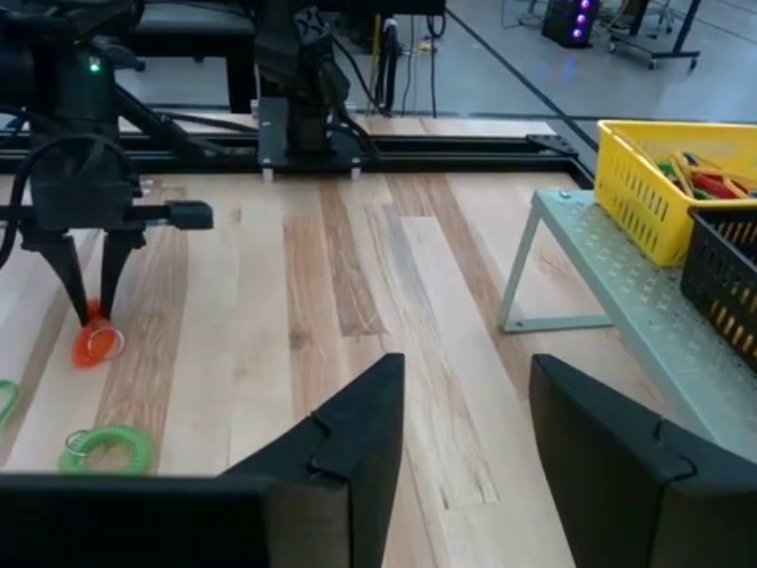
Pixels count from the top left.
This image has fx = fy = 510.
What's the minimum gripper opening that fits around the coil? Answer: ~3.5 cm
